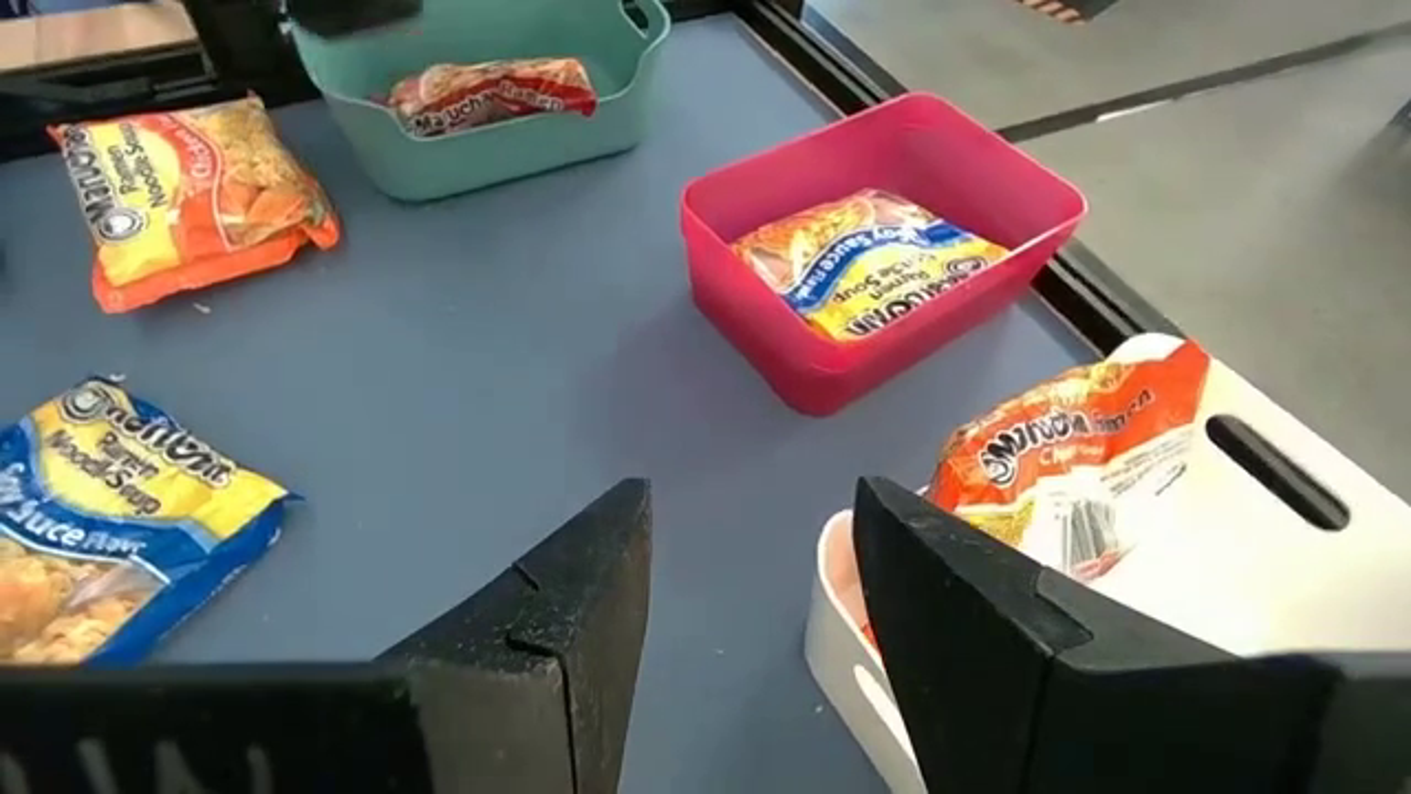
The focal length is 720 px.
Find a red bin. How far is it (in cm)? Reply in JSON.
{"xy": [812, 362], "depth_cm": 32.2}
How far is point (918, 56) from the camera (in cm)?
223.2
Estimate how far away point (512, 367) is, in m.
0.364
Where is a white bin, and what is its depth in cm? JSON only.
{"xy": [1235, 552], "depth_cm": 29.4}
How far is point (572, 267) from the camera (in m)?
0.409
